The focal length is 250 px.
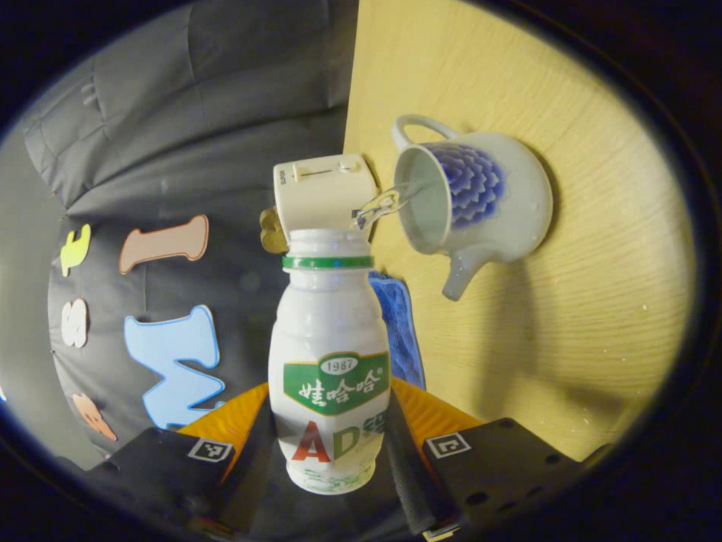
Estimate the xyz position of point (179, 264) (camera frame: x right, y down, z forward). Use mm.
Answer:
(-478, -21, 529)

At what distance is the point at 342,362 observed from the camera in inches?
3.32

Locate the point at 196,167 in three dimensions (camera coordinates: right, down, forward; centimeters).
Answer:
(-50.2, -38.1, 58.5)

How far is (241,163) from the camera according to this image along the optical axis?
0.624 metres

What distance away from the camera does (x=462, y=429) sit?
7.1 centimetres

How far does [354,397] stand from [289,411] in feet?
0.097

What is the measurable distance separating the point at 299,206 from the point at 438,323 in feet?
0.943

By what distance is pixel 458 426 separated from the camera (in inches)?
2.90

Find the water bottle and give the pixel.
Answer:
(328, 368)

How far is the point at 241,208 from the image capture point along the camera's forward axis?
61.7 centimetres

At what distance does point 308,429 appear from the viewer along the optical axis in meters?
0.082

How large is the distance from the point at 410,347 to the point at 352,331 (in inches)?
12.86

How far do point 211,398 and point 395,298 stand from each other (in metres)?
0.507

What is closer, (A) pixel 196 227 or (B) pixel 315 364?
(B) pixel 315 364

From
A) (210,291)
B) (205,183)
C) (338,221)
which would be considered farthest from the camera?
(205,183)

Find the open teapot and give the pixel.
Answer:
(475, 196)

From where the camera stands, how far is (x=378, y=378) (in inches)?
3.68

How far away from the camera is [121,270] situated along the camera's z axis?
0.478 metres

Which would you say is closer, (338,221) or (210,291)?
(338,221)
